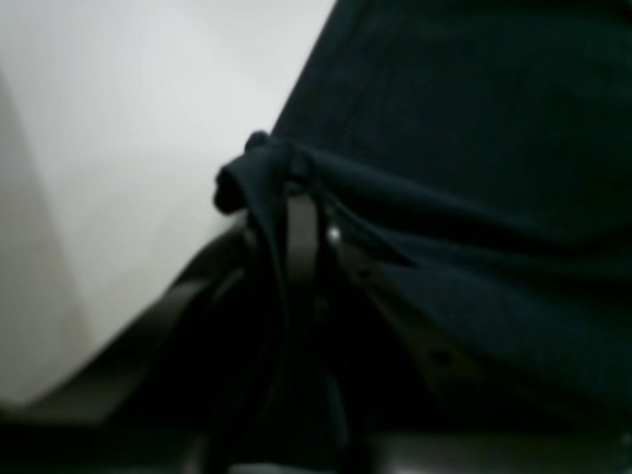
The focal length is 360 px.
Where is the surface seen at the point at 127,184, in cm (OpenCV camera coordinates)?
(-9.4, -2.7, 17.1)

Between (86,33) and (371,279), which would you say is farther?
(86,33)

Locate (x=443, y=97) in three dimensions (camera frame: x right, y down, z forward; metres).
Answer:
(0.059, -0.066, 0.175)

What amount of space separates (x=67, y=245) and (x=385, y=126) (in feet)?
0.535

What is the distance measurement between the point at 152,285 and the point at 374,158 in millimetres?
119

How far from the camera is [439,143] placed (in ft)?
0.560

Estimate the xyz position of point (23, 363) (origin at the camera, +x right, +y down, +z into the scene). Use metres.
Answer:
(-0.137, 0.059, 0.154)

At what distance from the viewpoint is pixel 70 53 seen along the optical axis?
18.1cm

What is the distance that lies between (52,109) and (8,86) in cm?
3.0

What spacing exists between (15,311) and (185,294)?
0.474 ft

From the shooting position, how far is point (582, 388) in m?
0.151

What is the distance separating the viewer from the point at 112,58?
7.15 inches

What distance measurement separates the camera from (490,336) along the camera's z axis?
152 mm

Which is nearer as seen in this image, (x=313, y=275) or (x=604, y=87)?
(x=313, y=275)

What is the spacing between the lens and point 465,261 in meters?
0.161

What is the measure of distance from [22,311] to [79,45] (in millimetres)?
142

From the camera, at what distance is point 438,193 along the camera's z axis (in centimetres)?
16.4

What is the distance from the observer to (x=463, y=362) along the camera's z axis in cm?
6.4

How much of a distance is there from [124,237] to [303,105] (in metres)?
0.107

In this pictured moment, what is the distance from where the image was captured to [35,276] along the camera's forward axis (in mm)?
161
